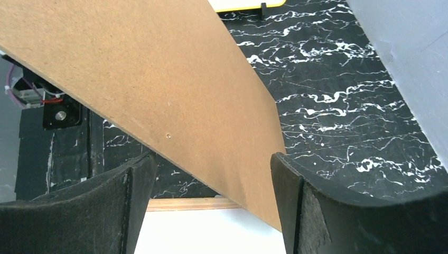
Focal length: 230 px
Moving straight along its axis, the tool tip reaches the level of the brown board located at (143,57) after 5 centimeters.
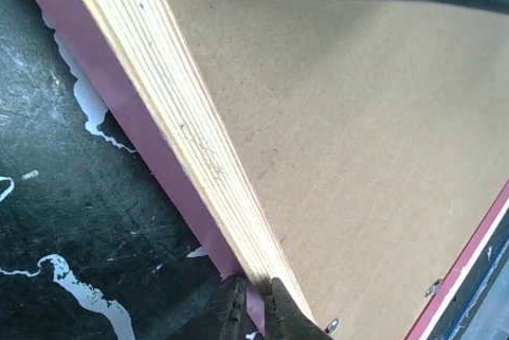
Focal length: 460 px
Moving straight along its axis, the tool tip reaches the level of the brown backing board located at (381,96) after 8 centimeters.
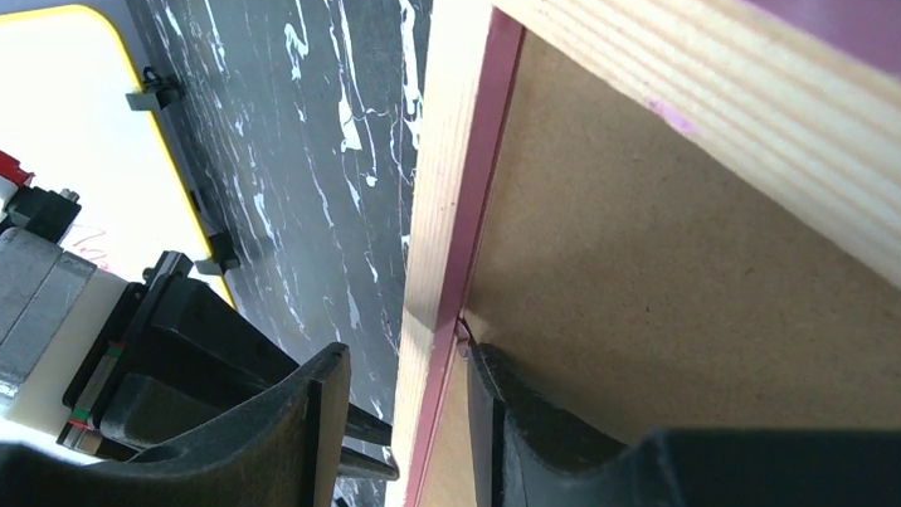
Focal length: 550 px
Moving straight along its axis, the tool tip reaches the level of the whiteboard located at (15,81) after 31 centimeters.
